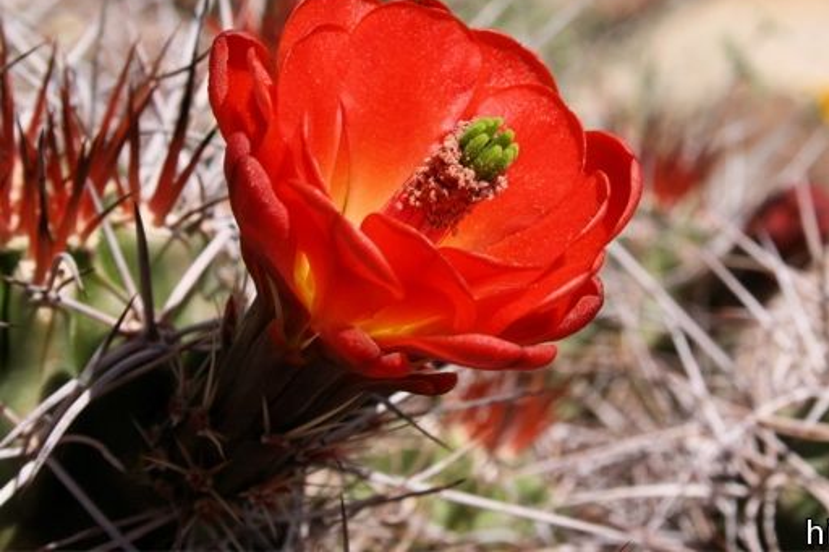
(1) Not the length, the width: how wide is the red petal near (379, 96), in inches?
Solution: 0.7 inches
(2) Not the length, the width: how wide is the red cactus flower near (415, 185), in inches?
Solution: 1.9 inches
